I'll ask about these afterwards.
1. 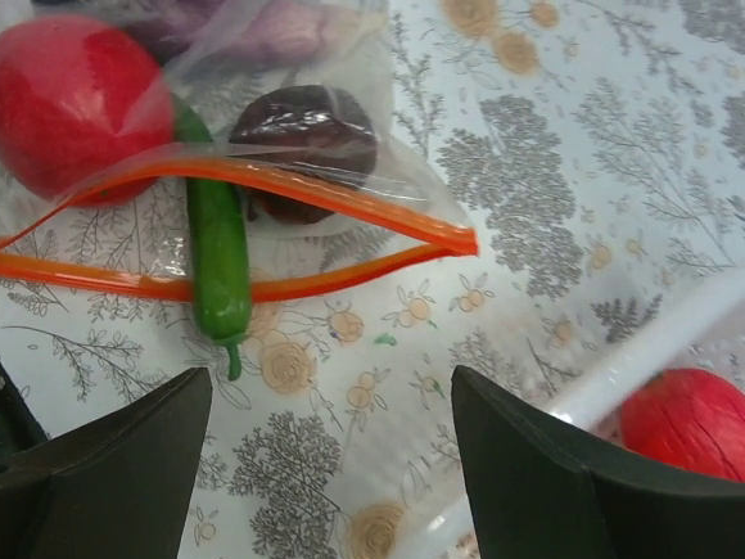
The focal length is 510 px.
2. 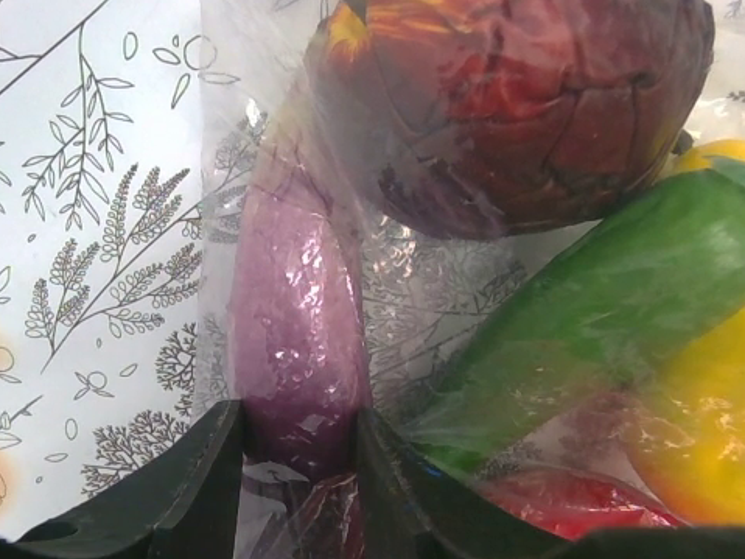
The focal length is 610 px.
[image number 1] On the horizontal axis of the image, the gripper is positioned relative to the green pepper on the right.
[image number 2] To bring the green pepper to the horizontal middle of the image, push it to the left.
